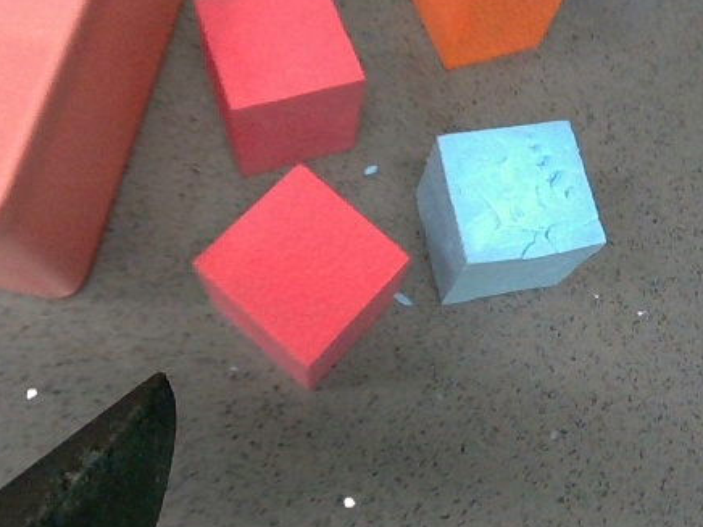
1. My camera shows the red cube @ (286,73); should I move up or down in this frame to point straight at it?
up
2. How far is the red cube @ (286,73) displaced sideways from the gripper fingers? (Unit: meters) Digits only. Count right as positive.
-0.048
3. From the tips of the fingers, how far forward along the approach axis is the red cube @ (286,73)? (Unit: meters) Digits only.
0.202
